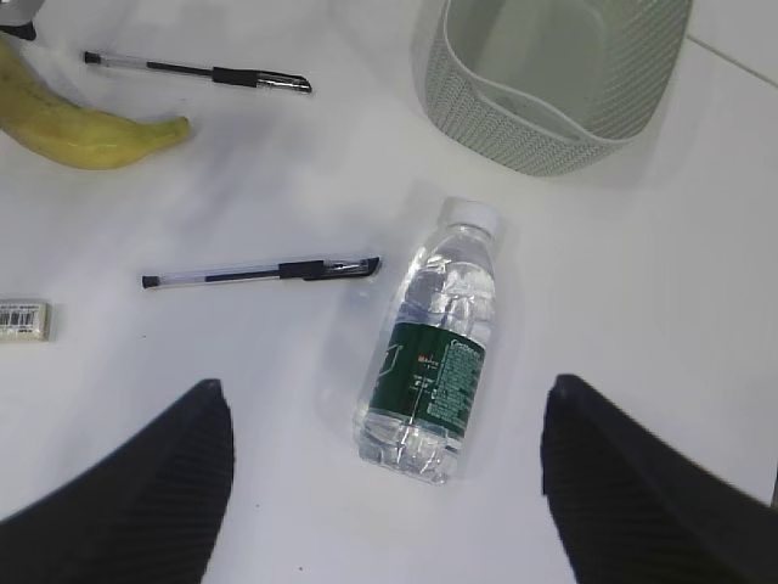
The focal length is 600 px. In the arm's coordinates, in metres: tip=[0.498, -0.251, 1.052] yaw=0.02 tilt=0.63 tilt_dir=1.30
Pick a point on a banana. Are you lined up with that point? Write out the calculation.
Banana: pixel (77, 136)
Spot straight below the gripper: (290, 380)
Offset right in the picture ≈ -0.130 m
Offset up in the picture ≈ 0.146 m
Picture right, in the arm's axes = (cos(yaw), sin(yaw)) = (cos(0.02), sin(0.02)) = (1.000, 0.020)
Picture up, in the arm's axes = (-sin(yaw), cos(yaw)) = (-0.020, 1.000)
Move = offset right × picture right + offset up × picture up = -0.130 × (1.000, 0.020) + 0.146 × (-0.020, 1.000) = (-0.133, 0.143) m
Target = tip + move = (0.498, -0.251) + (-0.133, 0.143) = (0.365, -0.108) m
Length of the move = √((-0.133)² + 0.143²) = 0.195 m
Lined up (within 0.02 m)? 0.195 ≥ 0.02, so no
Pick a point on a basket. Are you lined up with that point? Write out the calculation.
Basket: pixel (543, 85)
Spot straight below the gripper: (290, 380)
Offset right in the picture ≈ 0.200 m
Offset up in the picture ≈ 0.230 m
Picture right, in the arm's axes = (cos(yaw), sin(yaw)) = (cos(0.02), sin(0.02)) = (1.000, 0.020)
Picture up, in the arm's axes = (-sin(yaw), cos(yaw)) = (-0.020, 1.000)
Move = offset right × picture right + offset up × picture up = 0.200 × (1.000, 0.020) + 0.230 × (-0.020, 1.000) = (0.195, 0.234) m
Target = tip + move = (0.498, -0.251) + (0.195, 0.234) = (0.693, -0.017) m
Length of the move = √(0.195² + 0.234²) = 0.305 m
Lined up (within 0.02 m)? 0.305 ≥ 0.02, so no
